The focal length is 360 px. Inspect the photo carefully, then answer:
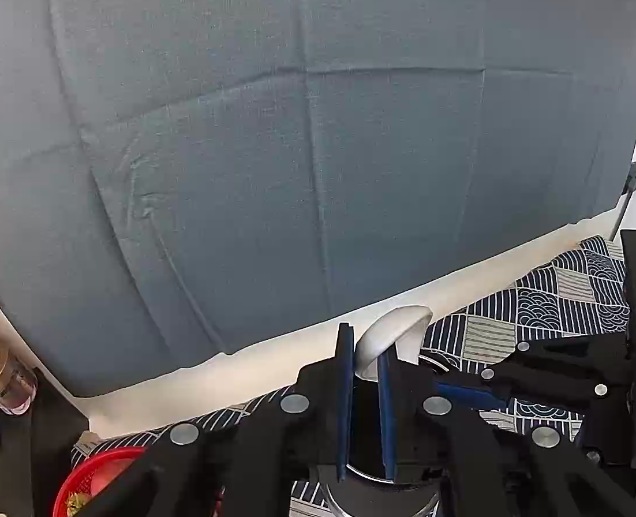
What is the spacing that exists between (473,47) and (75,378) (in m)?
0.604

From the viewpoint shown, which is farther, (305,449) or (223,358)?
(223,358)

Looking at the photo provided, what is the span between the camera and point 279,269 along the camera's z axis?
379 millimetres

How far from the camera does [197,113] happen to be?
255 millimetres

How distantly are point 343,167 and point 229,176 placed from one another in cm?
10.8

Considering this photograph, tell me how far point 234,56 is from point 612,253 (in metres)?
0.725

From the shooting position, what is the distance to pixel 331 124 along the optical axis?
0.301 metres

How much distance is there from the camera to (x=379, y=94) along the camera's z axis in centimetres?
29.9

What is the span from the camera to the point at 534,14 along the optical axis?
0.290m

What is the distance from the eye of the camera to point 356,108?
0.300 meters

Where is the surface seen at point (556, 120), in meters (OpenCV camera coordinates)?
(0.342, -0.202, 0.404)

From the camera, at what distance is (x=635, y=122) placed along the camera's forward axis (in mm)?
498

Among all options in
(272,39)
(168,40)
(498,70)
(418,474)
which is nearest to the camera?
(418,474)

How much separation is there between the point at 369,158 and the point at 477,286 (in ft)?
0.927

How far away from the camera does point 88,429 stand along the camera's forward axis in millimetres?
382

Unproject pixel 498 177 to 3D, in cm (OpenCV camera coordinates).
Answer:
(24.0, -10.9, 42.3)

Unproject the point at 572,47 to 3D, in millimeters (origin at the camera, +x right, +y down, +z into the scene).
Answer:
(346, -298, 335)

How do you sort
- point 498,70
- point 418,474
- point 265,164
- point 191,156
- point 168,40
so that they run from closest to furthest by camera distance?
point 418,474, point 168,40, point 191,156, point 265,164, point 498,70

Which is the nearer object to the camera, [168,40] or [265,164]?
[168,40]

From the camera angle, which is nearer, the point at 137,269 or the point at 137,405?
the point at 137,269

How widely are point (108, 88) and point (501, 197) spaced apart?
484 mm

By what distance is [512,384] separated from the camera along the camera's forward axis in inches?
6.11

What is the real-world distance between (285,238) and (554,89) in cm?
41.2
